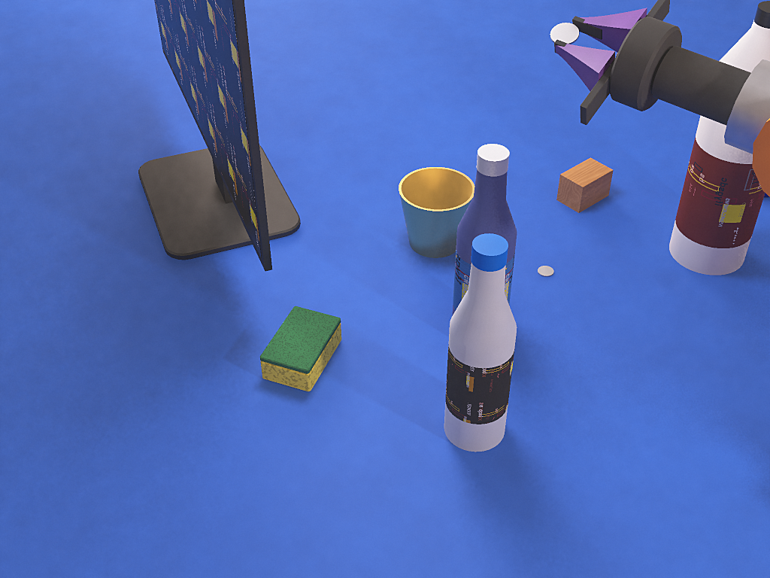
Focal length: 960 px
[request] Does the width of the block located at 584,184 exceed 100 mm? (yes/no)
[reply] no
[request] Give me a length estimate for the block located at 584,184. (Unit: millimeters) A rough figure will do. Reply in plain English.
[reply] 78 mm end to end.
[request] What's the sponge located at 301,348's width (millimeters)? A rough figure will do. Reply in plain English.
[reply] It measures about 62 mm.
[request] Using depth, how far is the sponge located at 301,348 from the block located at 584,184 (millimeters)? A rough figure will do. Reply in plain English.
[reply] 438 mm
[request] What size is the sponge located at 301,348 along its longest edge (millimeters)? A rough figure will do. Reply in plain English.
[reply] About 89 mm, I think.
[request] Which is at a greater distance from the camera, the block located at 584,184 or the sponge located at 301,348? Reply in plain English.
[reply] My answer is the block.
